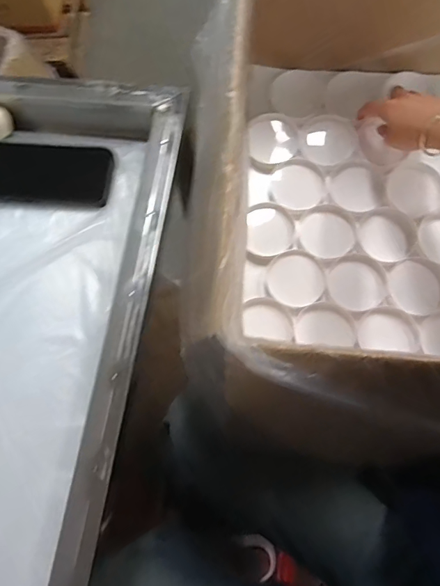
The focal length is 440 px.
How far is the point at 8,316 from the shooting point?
0.447 metres

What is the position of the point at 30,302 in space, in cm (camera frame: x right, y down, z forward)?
(-19.6, 1.0, 45.2)

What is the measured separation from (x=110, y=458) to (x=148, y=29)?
2184mm

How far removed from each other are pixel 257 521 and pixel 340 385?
0.272 m

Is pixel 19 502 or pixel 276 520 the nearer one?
pixel 19 502

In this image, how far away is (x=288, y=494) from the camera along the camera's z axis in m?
0.514

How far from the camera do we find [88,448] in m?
0.366

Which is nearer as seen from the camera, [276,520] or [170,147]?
[170,147]

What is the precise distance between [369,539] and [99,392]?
32.9 cm

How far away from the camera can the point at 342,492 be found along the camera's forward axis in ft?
1.613

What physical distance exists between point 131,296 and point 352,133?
16.41 inches

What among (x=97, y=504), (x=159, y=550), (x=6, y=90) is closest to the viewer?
(x=97, y=504)

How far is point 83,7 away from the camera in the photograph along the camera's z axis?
1.595 metres

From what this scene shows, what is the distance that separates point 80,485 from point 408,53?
0.689 meters

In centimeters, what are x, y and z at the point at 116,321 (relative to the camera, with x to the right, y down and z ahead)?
(-9.6, 2.7, 40.6)

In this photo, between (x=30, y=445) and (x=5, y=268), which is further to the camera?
(x=5, y=268)

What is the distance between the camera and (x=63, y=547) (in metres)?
0.340

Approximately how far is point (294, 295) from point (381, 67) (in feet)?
1.248

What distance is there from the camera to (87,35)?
161.3 centimetres

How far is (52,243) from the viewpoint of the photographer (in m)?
0.476

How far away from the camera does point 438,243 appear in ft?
1.984

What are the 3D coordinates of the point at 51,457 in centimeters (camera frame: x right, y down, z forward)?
(-15.4, 15.0, 40.0)

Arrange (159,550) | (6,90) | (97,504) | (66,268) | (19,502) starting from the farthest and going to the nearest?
(159,550) > (6,90) > (66,268) > (19,502) > (97,504)
